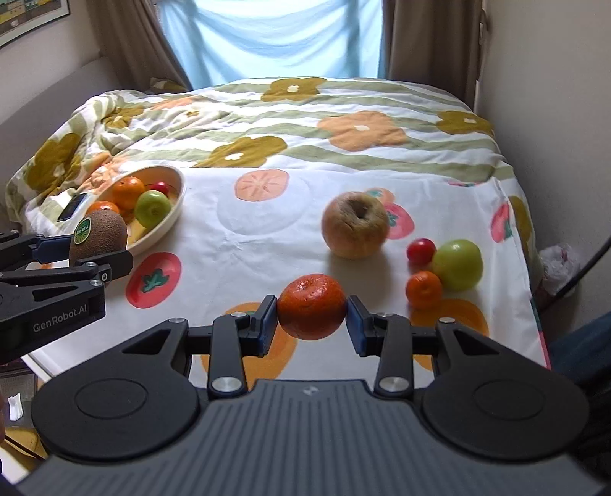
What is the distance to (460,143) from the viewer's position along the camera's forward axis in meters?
0.758

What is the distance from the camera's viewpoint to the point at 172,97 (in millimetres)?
1241

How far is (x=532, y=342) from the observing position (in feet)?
0.562

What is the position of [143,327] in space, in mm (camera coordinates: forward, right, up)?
(264, -183, -103)

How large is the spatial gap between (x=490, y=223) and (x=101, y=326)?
1.678 feet

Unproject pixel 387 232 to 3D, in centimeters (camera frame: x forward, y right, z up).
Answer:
(28.3, 7.9, 0.2)

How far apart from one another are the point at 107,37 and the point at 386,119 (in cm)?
176.2

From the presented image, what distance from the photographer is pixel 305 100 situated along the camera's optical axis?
1040 mm

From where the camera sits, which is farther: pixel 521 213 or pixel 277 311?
pixel 521 213

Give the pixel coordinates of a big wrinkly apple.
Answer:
(354,225)

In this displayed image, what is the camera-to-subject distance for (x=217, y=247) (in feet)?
1.102

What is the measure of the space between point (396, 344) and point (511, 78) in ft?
4.087

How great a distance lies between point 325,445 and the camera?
0.130ft

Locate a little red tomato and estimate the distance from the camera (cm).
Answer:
[421, 251], 28.4 cm

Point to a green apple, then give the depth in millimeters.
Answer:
(457, 263), 246 millimeters

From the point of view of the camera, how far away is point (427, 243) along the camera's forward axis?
28.4 centimetres

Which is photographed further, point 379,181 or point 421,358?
point 379,181

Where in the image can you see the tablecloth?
(244,228)

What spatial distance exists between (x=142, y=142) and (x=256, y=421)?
1235mm

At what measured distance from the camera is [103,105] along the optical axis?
36.43 inches

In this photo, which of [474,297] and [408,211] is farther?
[408,211]
